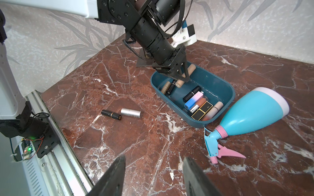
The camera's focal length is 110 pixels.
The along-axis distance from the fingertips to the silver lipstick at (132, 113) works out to 0.26 m.
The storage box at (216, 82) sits 0.34 m from the gripper's fingertips.
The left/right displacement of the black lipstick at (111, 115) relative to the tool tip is 0.15 m to the left.
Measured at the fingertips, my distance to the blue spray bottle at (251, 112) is 0.29 m.
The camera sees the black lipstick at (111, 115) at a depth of 0.39 m.
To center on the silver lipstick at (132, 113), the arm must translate left.
